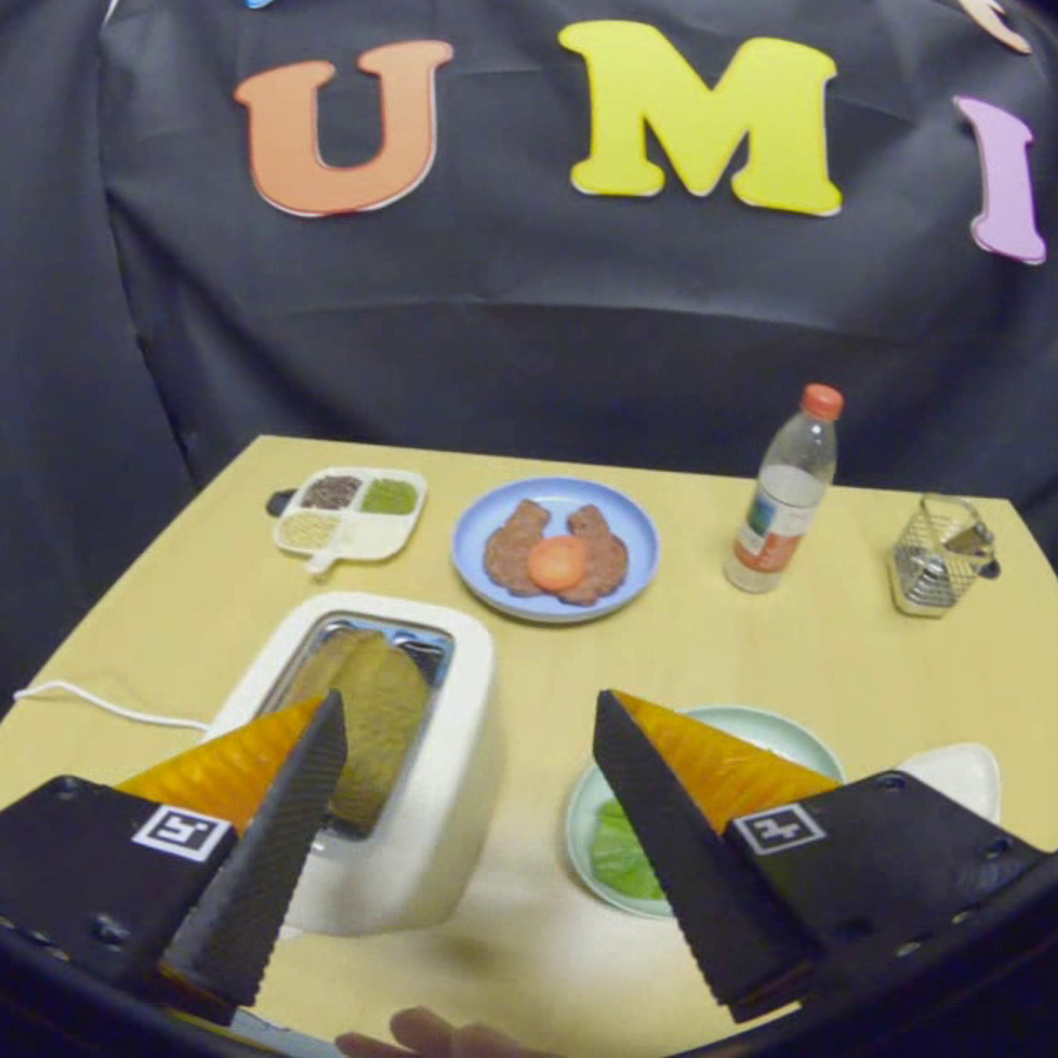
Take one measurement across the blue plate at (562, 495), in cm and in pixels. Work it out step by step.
True size ≈ 20.6 cm
Edges: (452, 550), (658, 550)
Size in pixels = 658 - 452 = 206 px
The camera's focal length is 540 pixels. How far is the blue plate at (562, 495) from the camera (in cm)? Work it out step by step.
Distance = focal length × true size / size in pixels = 540 × 20.6 / 206 = 54.0 cm
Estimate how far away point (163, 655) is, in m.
0.41
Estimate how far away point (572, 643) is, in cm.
43.5
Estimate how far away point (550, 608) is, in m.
0.46
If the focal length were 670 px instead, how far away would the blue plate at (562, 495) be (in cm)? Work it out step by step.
Distance = focal length × true size / size in pixels = 670 × 20.6 / 206 = 67.0 cm
